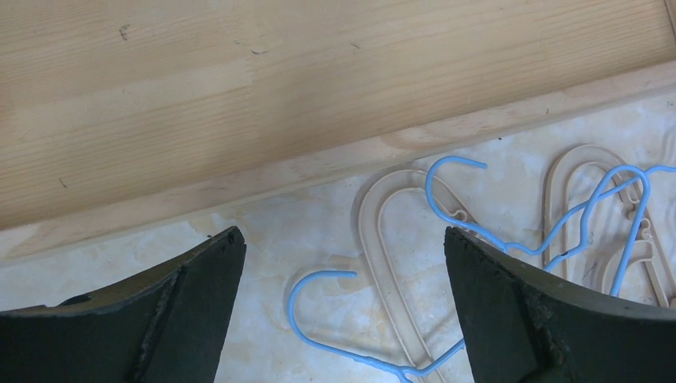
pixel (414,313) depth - 25.2 centimetres
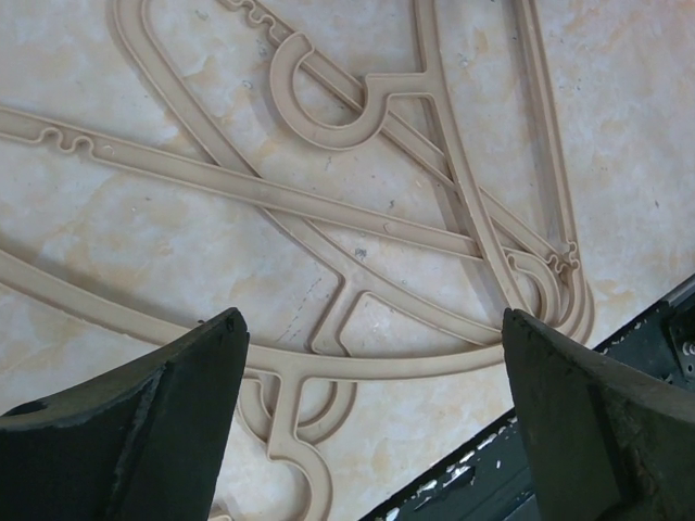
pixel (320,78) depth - 30.3 centimetres
